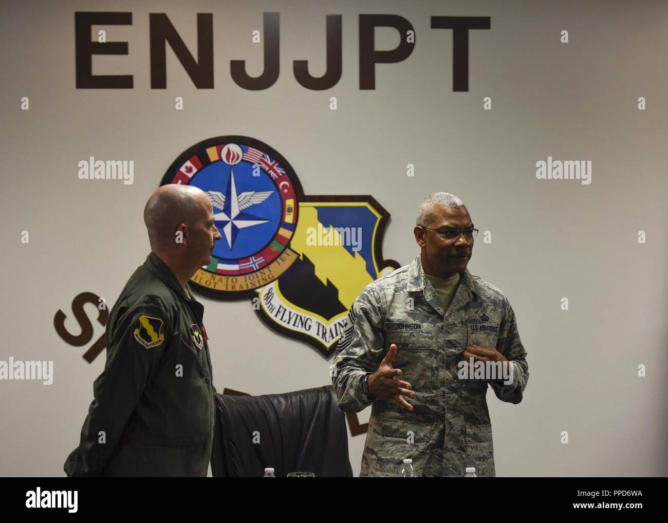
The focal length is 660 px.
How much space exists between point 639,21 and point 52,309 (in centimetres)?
367

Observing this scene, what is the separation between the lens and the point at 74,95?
3.60 metres

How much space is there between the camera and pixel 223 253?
3.61m

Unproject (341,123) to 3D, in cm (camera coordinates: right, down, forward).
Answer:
(4, -77, 366)

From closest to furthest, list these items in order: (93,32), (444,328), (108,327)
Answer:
(108,327) → (444,328) → (93,32)

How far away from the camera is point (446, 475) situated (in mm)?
2227

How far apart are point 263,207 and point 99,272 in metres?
0.97

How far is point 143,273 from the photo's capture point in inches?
80.4

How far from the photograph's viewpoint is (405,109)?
3682 mm

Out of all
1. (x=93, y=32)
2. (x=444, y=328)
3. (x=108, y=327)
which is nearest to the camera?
(x=108, y=327)

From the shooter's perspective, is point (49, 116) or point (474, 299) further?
point (49, 116)

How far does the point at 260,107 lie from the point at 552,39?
1703mm

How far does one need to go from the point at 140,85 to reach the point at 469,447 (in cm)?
258

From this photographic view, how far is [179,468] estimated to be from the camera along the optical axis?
1.93 m

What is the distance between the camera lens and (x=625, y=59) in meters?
3.77

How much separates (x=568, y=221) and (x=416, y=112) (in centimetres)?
106

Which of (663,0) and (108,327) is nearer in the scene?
(108,327)

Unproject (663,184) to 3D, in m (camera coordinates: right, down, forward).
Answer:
(1.89, -0.44, 3.79)

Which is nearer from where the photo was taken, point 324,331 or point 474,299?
point 474,299

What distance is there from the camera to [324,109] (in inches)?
144

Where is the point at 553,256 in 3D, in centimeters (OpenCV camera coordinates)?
(125, -3, 375)

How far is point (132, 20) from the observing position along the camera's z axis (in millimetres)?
3594

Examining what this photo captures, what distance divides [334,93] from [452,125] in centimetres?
69
